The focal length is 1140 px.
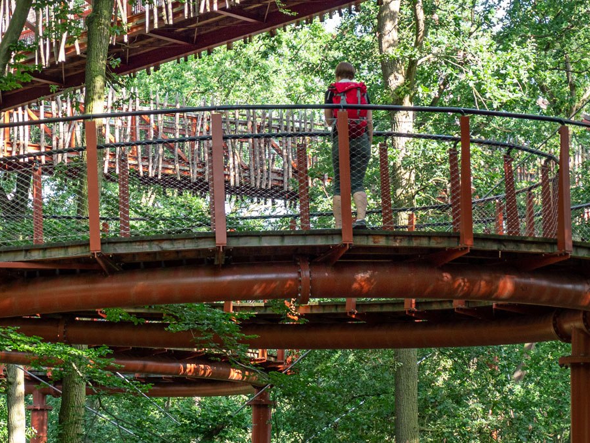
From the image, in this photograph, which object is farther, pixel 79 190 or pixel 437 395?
pixel 437 395

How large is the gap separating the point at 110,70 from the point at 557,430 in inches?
447

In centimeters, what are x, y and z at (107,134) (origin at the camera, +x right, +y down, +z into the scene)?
(-311, -144, 1873)

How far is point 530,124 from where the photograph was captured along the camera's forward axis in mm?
24278

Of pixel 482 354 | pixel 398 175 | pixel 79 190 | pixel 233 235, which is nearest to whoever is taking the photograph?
pixel 233 235

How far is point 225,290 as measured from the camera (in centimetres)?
1064

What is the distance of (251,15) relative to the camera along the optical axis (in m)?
20.3

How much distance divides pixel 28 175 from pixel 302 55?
2843 cm

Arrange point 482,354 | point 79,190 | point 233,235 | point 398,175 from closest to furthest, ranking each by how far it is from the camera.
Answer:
point 233,235 → point 79,190 → point 398,175 → point 482,354

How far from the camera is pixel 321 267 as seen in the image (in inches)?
425

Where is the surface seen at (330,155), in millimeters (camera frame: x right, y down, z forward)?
(670, -1263, 21866)

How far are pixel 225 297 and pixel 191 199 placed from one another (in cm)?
2191

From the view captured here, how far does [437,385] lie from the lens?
22.0 meters

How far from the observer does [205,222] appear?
11.5 metres

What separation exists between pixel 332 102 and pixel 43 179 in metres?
3.52

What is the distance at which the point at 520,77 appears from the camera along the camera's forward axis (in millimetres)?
19532

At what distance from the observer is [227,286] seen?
418 inches

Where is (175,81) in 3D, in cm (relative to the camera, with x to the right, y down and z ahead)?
(-434, -505, 4089)

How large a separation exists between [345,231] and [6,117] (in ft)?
46.5

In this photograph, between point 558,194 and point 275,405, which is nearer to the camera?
point 558,194

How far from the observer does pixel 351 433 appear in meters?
21.0

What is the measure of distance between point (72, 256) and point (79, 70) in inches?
442

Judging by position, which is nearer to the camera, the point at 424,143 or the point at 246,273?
the point at 246,273
